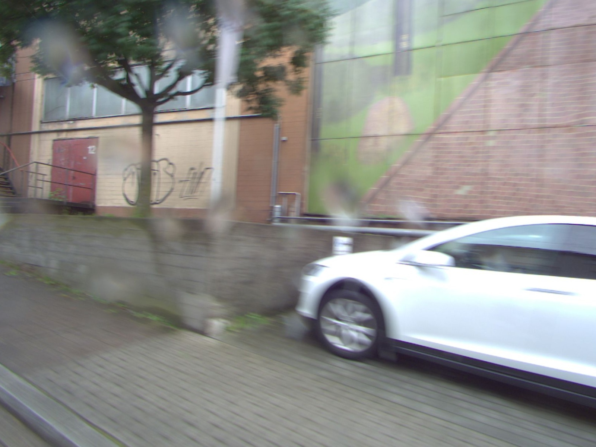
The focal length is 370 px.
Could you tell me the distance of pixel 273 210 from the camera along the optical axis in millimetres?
11559

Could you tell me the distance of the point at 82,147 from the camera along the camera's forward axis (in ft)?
48.7

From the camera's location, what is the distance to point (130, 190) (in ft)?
45.5

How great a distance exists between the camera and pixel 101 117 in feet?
48.0

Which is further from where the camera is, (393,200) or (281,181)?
(281,181)

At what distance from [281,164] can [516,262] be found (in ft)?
29.5

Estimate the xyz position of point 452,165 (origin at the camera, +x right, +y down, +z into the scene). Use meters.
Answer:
(4.20, -1.51, 9.86)

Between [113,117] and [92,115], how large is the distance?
1.09 meters

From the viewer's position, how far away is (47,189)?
15.6 m

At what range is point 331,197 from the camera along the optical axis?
36.6 ft

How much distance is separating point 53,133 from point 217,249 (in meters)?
15.0

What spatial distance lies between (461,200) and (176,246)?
25.8 ft

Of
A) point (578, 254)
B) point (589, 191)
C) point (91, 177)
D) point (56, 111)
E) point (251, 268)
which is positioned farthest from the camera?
point (56, 111)

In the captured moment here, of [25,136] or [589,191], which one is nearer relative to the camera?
[589,191]

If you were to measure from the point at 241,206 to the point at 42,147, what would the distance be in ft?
32.6

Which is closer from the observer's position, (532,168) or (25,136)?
(532,168)

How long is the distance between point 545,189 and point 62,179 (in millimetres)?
16887

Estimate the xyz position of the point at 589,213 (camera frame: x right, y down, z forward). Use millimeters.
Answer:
(7022, -237, 8599)

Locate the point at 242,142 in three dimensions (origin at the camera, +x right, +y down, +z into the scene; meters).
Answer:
(-1.82, -2.53, 12.17)

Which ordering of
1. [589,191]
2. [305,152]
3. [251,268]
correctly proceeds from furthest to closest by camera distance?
[305,152], [589,191], [251,268]

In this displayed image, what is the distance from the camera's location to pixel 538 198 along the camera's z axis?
356 inches

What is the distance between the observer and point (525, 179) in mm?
9163

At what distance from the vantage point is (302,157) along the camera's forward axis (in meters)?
11.3
